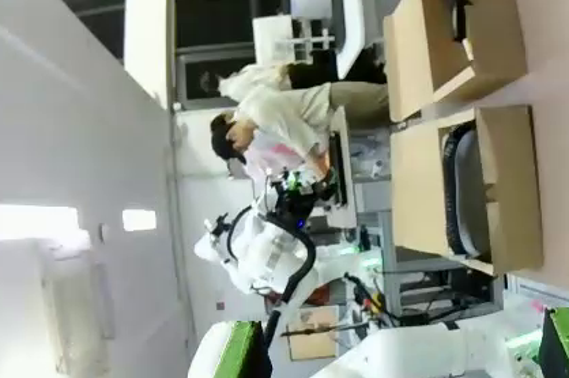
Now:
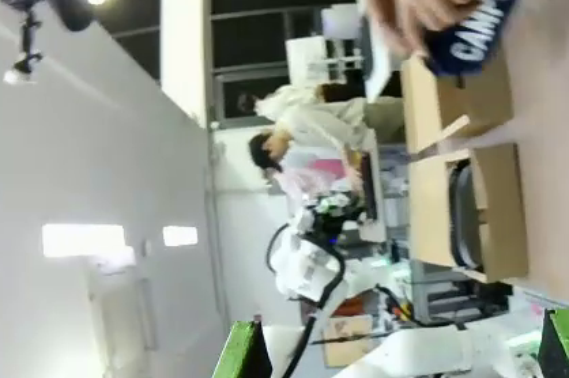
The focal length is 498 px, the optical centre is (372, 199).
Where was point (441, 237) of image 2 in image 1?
[433, 219]
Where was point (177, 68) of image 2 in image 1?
[140, 47]
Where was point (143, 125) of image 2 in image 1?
[102, 104]
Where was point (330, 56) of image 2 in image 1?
[296, 36]
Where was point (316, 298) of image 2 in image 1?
[280, 288]
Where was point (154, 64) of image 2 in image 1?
[117, 44]
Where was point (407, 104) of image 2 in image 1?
[389, 65]
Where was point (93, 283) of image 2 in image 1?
[45, 268]
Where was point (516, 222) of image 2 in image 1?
[530, 200]
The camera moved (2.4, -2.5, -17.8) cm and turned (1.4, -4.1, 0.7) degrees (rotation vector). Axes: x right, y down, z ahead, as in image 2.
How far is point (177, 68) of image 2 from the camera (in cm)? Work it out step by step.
Match in image 1: (140, 47)
Lens distortion: too large to triangulate
Depth: about 600.4 cm
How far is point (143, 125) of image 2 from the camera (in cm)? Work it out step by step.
Match in image 1: (102, 104)
Lens distortion: too large to triangulate
Depth: about 401.9 cm
